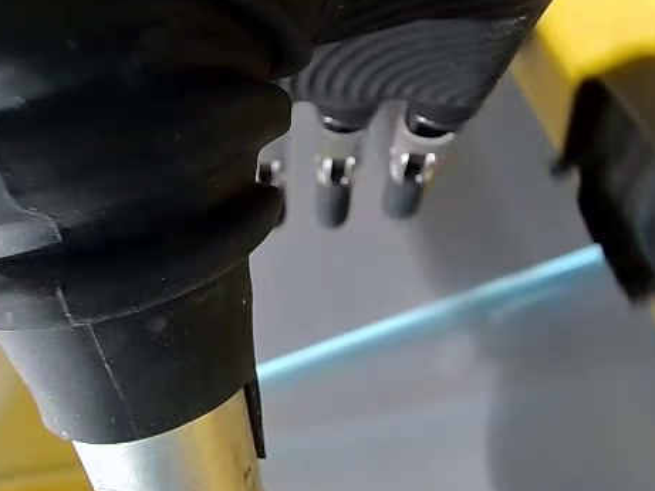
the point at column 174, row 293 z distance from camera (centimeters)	6.1
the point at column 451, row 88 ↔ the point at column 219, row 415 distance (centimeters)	9.0
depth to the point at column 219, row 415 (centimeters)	8.3
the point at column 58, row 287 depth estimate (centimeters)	5.4
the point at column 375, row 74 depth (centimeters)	9.9
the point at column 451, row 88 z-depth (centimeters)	10.7
